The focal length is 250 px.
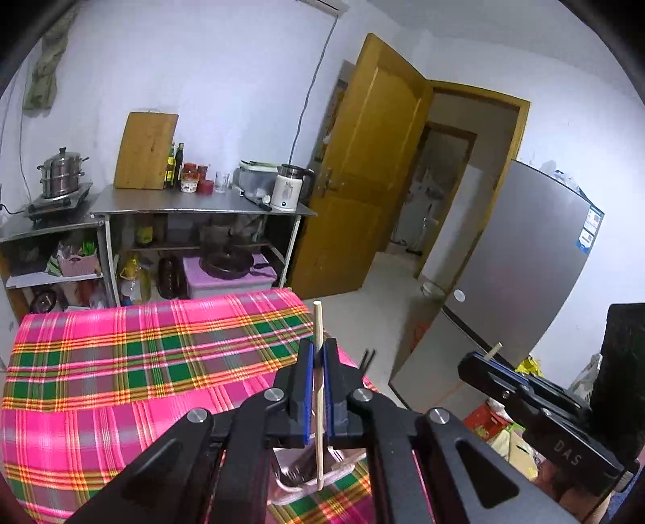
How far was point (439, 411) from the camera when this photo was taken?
6.4 centimetres

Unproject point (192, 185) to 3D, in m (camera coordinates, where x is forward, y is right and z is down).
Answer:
(1.142, -0.687, -0.524)

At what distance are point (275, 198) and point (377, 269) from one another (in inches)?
73.87

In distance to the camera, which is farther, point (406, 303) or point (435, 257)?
point (435, 257)

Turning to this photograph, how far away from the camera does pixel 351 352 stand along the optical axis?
1.553m

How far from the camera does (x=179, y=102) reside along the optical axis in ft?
3.068

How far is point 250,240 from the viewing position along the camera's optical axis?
61.02 inches

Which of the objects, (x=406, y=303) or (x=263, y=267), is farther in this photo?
(x=406, y=303)

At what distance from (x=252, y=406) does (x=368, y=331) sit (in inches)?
70.36

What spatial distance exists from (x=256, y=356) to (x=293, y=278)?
4.072 ft

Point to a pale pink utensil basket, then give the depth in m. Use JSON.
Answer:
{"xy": [294, 490], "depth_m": 0.178}

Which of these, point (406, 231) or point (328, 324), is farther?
point (406, 231)

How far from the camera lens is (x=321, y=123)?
1.507m

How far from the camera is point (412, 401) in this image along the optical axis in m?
1.249

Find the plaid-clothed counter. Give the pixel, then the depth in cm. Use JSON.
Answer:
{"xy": [121, 363], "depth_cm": 31.6}

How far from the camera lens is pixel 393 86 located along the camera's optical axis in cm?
119.3

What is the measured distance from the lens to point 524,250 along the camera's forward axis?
0.729 metres

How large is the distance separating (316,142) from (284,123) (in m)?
0.302

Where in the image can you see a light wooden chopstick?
[319, 387]

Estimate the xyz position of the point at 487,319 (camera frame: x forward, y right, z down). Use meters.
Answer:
(0.890, 0.726, 0.164)
